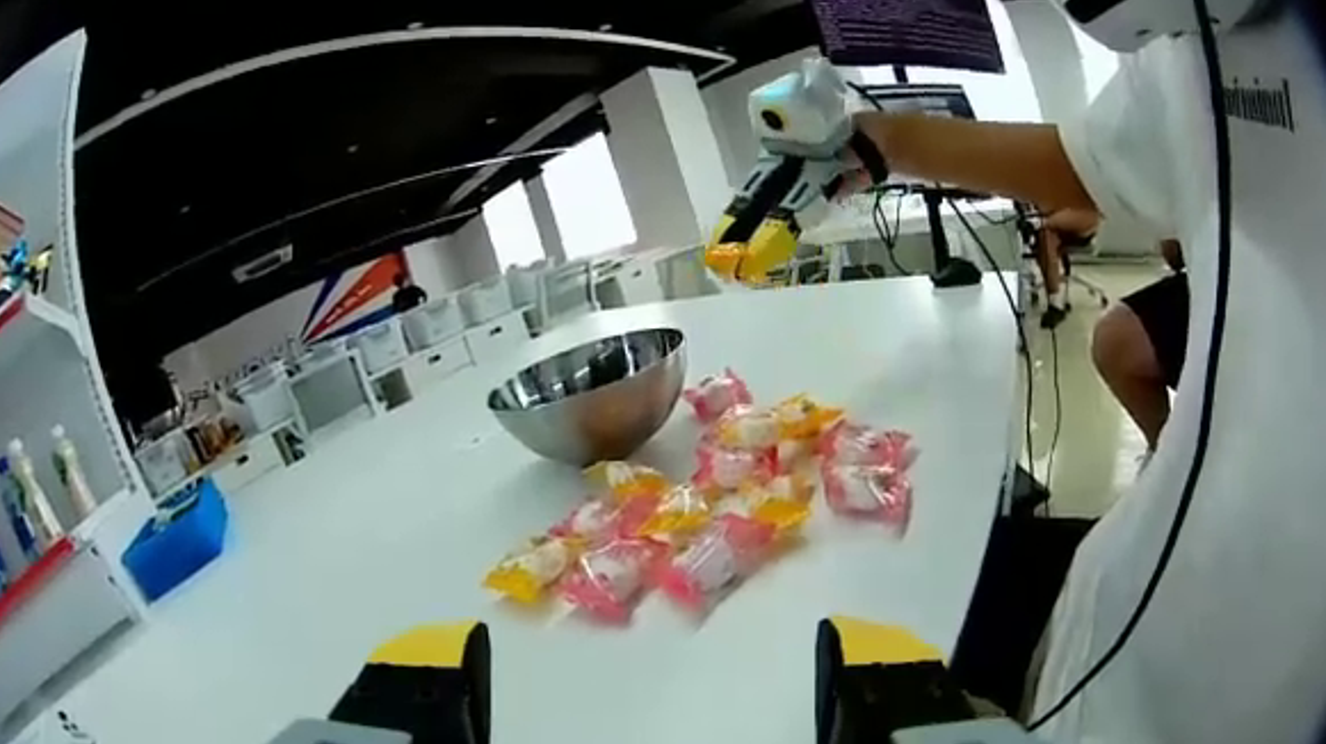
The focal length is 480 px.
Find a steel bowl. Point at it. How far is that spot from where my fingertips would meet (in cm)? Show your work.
Where the fingertips would meet: at (641, 581), depth ~ 12.4 cm
Steel bowl: at (594, 400), depth ~ 37.0 cm
Forward = object depth - fingertip depth = 37.0 - 12.4 = 24.6 cm
Right of the fingertips ~ -4.1 cm
Down from the fingertips ~ -4.7 cm
Distance = sqrt(forward**2 + right**2 + down**2) = sqrt(24.6**2 + (-4.1)**2 + (-4.7)**2) = 25.4 cm
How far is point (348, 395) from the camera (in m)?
2.079
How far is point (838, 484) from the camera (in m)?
0.270
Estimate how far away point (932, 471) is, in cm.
28.2
